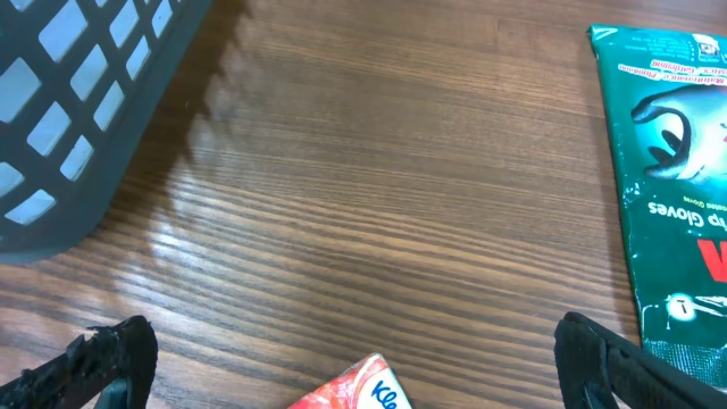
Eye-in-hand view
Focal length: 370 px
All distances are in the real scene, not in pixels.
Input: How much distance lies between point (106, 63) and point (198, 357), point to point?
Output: 15.4 centimetres
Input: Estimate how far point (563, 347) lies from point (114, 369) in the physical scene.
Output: 9.9 centimetres
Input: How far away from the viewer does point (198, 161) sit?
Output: 24.0 centimetres
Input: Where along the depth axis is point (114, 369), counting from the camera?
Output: 7.3 centimetres
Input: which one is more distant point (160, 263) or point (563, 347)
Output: point (160, 263)
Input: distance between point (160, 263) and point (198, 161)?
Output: 6.9 centimetres
